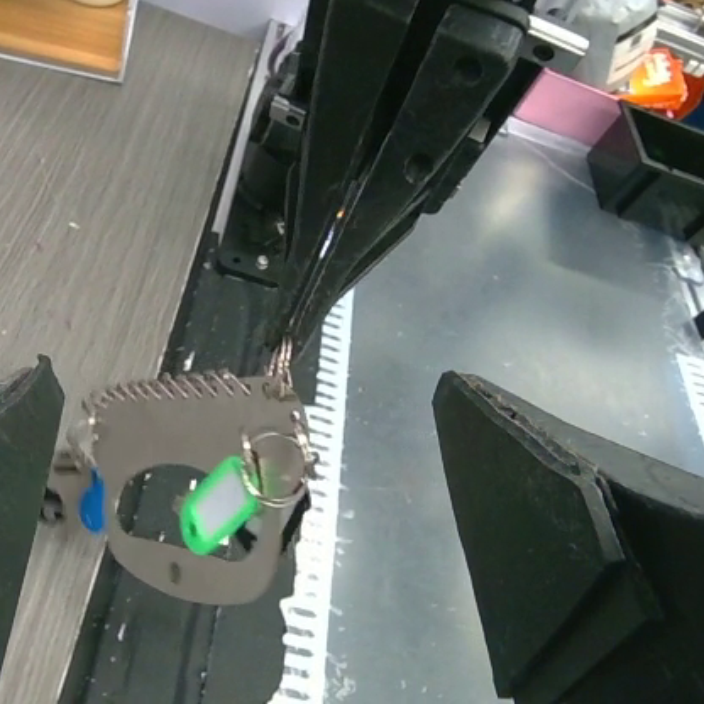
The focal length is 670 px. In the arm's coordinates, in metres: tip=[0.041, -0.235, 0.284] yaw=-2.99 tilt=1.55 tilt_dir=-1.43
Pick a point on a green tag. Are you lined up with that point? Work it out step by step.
Green tag: pixel (220, 505)
Going straight down, the gripper lands at: (112, 643)
Error right in the image ≈ 0.014 m
Error up in the image ≈ 0.007 m
Image right, in the arm's axes = (cos(yaw), sin(yaw)) = (cos(-2.99), sin(-2.99)) = (-0.989, -0.151)
Image up, in the arm's axes = (-sin(yaw), cos(yaw)) = (0.151, -0.989)
Move = error right · image right + error up · image up = 0.014 · (-0.989, -0.151) + 0.007 · (0.151, -0.989) = (-0.013, -0.009) m
Goal = tip + move = (0.041, -0.235) + (-0.013, -0.009) = (0.028, -0.244) m
Distance to move = √((-0.013)² + (-0.009)²) = 0.016 m
Lined up (within 0.02 m)? 0.016 < 0.02, so yes
